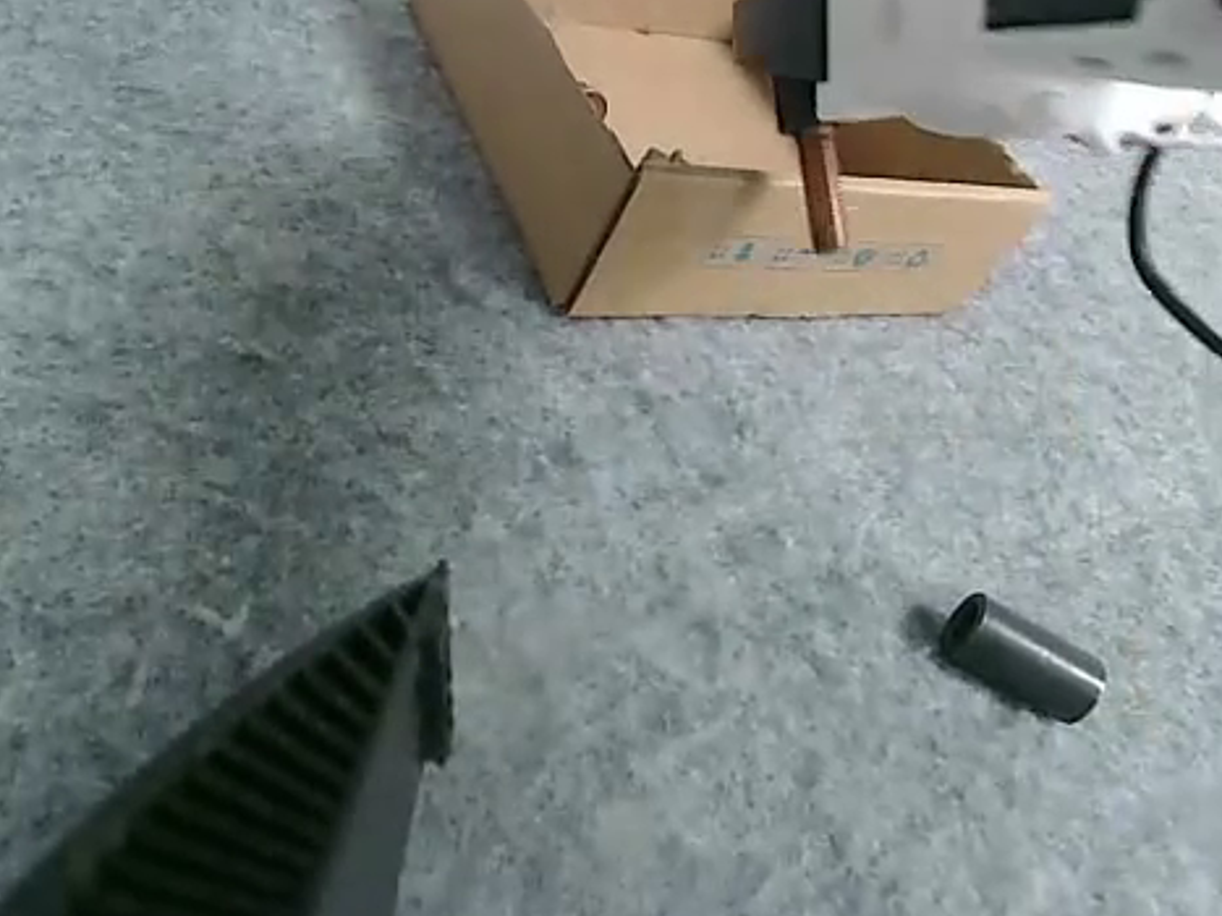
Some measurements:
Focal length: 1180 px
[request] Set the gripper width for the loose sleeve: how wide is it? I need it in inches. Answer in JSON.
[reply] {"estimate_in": 0.7}
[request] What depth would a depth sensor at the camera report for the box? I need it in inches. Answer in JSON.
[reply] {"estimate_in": 13.0}
